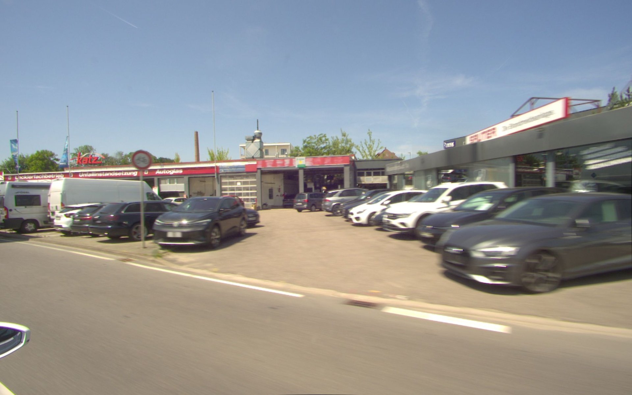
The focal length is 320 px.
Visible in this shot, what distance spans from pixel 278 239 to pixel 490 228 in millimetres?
7708

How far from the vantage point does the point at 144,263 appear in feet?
27.3

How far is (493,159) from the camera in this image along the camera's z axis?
42.7ft

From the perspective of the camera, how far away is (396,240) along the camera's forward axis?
34.2 ft

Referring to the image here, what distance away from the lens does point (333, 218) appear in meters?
20.5

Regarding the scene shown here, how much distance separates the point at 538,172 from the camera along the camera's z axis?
23.1 metres

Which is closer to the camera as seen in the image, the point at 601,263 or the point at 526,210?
the point at 601,263

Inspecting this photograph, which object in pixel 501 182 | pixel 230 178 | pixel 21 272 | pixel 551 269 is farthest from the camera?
pixel 230 178

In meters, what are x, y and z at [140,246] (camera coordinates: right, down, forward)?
(-5.67, 1.34, 10.43)

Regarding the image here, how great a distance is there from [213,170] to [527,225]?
108 feet

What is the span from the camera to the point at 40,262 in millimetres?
8305

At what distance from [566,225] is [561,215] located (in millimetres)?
1496

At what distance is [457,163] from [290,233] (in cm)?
835

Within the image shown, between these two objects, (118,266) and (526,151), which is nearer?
(118,266)

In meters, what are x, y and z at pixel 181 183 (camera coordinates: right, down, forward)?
(-17.60, -2.48, 42.28)

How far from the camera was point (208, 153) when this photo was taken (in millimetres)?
56213

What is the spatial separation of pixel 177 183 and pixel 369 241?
30873mm

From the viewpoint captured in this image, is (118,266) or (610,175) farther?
(610,175)

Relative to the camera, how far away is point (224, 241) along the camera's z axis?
1167cm

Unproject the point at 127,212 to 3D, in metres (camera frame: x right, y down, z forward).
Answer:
(-6.87, 0.32, 11.75)

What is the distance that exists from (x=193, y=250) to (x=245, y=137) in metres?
39.1

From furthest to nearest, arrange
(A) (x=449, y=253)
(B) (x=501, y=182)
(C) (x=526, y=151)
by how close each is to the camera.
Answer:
(B) (x=501, y=182) → (C) (x=526, y=151) → (A) (x=449, y=253)

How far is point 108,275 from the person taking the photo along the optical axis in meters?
6.97
